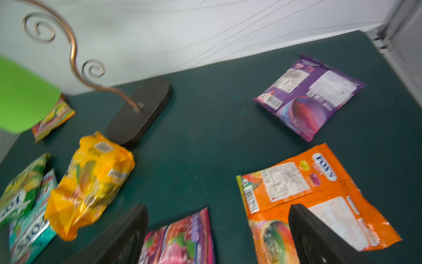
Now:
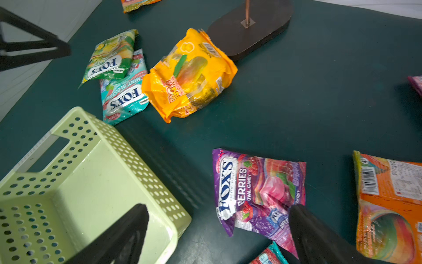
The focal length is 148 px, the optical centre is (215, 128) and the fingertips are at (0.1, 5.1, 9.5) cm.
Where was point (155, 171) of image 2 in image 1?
out of view
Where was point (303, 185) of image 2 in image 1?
[206, 234]
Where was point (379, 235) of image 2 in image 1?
[272, 251]
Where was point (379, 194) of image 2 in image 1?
[259, 209]
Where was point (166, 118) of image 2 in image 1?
[65, 237]
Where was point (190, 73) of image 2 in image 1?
[86, 178]
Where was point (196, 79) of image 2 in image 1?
[92, 181]
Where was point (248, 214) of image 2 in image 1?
out of view
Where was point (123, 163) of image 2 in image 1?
out of view
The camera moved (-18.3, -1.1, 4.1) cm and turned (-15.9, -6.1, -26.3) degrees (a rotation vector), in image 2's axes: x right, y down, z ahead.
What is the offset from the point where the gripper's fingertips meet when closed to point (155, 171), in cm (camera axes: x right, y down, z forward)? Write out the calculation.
Same point in image 1: out of view, so can't triangulate
Depth ≈ 29.8 cm
Right of the camera ≈ -12.2 cm
Down from the camera ≈ 8.1 cm
Offset = (right, down, depth) - fingertips = (-12.2, 8.1, 29.8) - (0.1, 5.1, 9.5) = (-12.3, 3.0, 20.3) cm
Between the fingers? no
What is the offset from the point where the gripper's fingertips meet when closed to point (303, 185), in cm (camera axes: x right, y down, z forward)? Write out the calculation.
Same point in image 1: (206, 234)
Lens distortion: small
Corrected for the turn = (206, 234) rotated by (15.9, 6.1, 26.3) degrees = (190, 172)
Disparity in x = 190 - 303 = -113 px
Pixels from centre = 190 - 215 = -25 px
Depth = (focal length · move right - pixels from centre · move ahead) / disparity = (148 · (-18.3) - (-25) · 4.1) / (-113) = (-2708.4 - (-102.5)) / (-113) = -2605.9 / (-113) = 23.1 cm
Right of the camera ≈ 13.7 cm
Down from the camera ≈ 8.3 cm
Offset = (right, down, depth) - fingertips = (13.7, 8.3, 23.1) - (0.1, 5.1, 9.5) = (13.6, 3.2, 13.6) cm
Between the fingers? no
